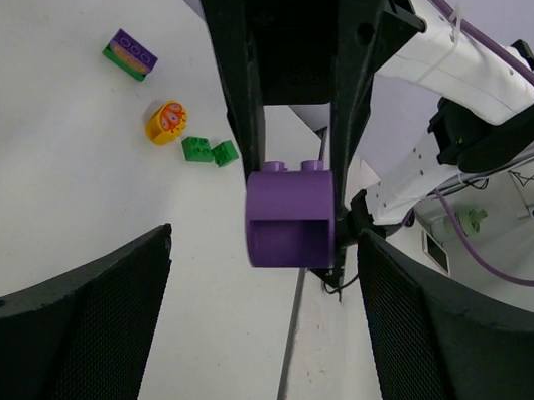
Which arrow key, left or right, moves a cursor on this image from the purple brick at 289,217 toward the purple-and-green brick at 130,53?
left
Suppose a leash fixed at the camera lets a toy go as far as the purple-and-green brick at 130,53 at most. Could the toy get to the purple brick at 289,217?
yes
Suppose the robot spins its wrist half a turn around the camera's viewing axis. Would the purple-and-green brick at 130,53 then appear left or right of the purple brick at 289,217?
right
